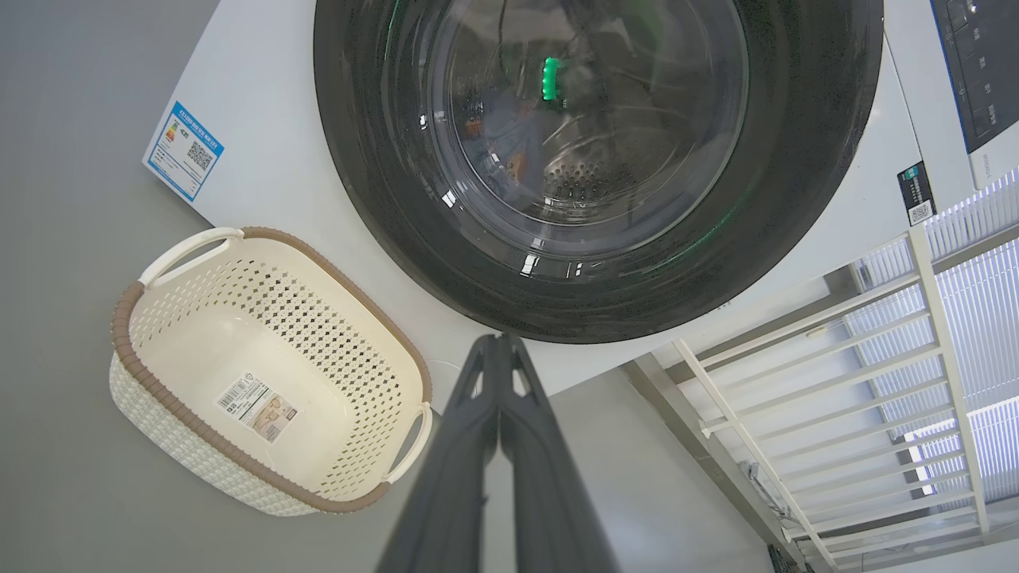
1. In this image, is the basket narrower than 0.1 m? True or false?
false
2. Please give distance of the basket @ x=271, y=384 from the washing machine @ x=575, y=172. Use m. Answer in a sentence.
Measured point to point, the basket @ x=271, y=384 and the washing machine @ x=575, y=172 are 0.443 m apart.
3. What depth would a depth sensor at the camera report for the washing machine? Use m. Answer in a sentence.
Measured from the camera, the washing machine is 0.424 m away.
